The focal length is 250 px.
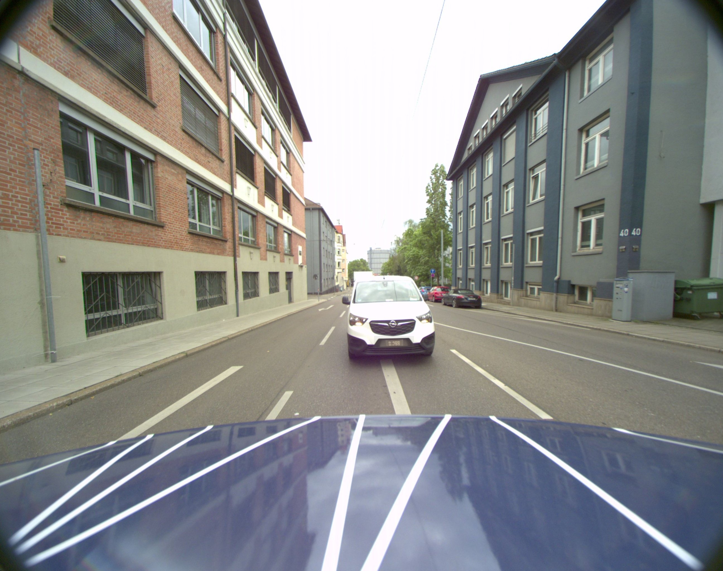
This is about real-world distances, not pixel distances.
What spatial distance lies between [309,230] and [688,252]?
123 ft

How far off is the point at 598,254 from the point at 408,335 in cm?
1201

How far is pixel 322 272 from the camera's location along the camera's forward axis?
40.3 metres

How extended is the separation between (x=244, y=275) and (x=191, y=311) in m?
4.80

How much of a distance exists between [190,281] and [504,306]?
18.7 meters

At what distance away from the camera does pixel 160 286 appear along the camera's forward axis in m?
8.15

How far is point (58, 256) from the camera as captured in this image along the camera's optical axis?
5410 mm

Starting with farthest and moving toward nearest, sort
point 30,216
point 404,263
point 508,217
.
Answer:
1. point 404,263
2. point 508,217
3. point 30,216

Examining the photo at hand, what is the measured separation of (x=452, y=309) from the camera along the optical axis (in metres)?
17.0

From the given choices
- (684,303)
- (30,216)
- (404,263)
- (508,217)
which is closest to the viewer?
(30,216)

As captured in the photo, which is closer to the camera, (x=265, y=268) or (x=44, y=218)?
(x=44, y=218)

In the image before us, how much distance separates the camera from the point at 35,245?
16.4 ft

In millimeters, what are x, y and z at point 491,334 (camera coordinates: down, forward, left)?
(1523, 8421, -4251)

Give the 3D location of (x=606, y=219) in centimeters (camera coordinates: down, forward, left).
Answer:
(-294, 1088, -1046)

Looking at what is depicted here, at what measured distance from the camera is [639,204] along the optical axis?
9681 millimetres

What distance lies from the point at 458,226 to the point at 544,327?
19907mm

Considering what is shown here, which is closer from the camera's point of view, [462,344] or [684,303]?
[462,344]

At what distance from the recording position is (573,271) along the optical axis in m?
12.7

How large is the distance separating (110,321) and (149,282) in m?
1.75

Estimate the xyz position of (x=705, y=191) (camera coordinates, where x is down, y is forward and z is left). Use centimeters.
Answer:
(-369, 963, -1301)

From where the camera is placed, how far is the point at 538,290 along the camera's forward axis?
15.5 meters

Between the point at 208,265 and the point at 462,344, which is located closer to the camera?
the point at 462,344

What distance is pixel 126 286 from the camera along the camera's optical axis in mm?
7098
